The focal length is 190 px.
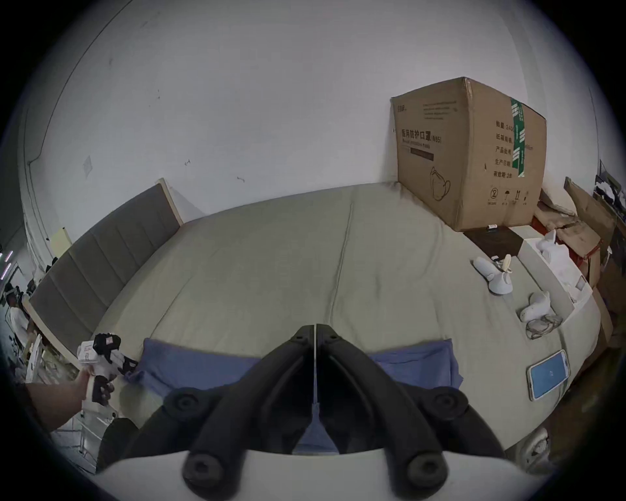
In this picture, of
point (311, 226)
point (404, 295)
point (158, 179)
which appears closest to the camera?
point (404, 295)

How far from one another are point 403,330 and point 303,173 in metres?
0.939

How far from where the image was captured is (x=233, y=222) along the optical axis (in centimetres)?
88.4

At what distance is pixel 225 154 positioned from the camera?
916 mm

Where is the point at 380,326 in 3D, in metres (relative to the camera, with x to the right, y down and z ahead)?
(0.125, 0.140, 0.313)

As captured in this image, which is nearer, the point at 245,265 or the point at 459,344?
the point at 459,344

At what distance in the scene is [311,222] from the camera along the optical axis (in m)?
0.704

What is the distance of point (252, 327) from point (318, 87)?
107.6 centimetres

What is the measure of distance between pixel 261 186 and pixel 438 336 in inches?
42.66

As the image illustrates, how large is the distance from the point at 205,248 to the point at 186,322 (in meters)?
0.402

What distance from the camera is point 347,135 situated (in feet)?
2.839

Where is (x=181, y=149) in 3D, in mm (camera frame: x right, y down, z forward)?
(-837, -641, 865)

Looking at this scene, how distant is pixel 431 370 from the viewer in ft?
0.713

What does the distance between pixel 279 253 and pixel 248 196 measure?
2.215ft

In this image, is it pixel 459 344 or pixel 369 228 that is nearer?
pixel 459 344

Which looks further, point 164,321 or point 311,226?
point 311,226

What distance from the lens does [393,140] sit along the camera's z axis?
0.861 meters

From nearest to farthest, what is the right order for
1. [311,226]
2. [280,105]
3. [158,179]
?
[311,226], [280,105], [158,179]

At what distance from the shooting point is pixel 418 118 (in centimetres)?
55.7

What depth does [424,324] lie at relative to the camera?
11.43 inches

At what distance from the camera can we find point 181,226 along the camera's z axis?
3.664 feet

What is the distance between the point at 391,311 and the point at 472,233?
447 mm

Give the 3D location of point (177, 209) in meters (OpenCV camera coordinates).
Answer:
(-0.993, -0.303, 1.103)
